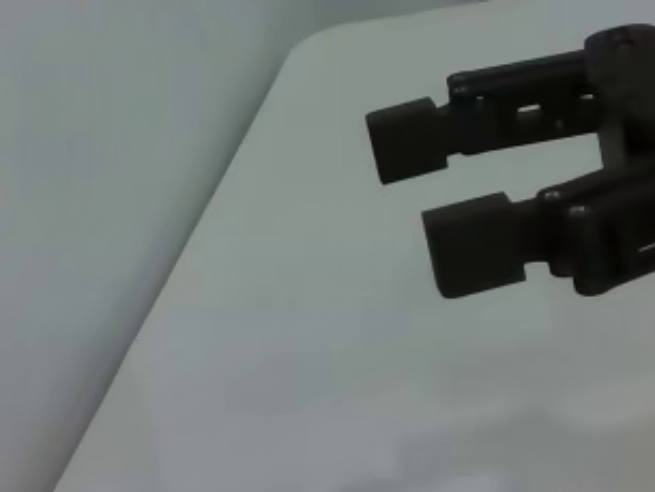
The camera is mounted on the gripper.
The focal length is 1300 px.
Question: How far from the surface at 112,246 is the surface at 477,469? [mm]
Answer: 216 millimeters.

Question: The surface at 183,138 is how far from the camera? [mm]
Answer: 617 millimeters.

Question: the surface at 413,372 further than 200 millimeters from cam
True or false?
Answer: True.

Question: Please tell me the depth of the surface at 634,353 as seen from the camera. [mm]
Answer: 434 millimeters.

